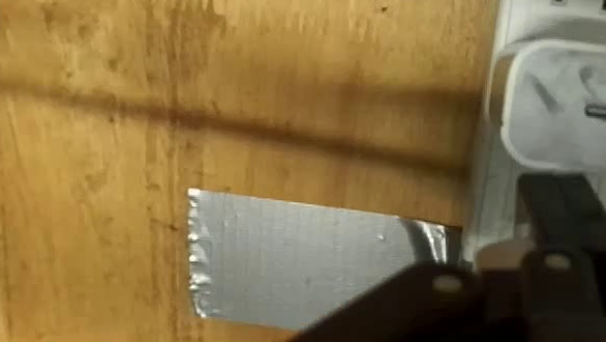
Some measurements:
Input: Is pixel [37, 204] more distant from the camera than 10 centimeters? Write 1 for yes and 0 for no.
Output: 1
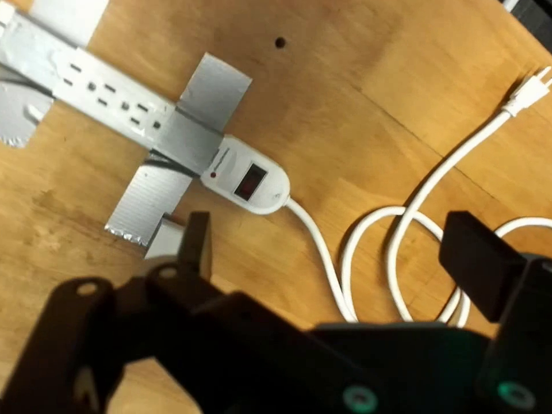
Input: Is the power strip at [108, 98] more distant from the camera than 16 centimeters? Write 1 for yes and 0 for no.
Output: 1
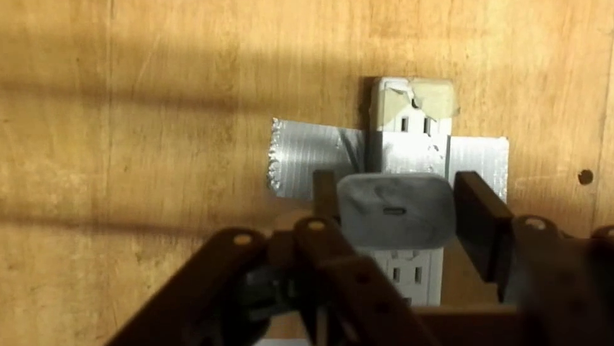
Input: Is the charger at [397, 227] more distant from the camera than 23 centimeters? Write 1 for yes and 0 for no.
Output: 0
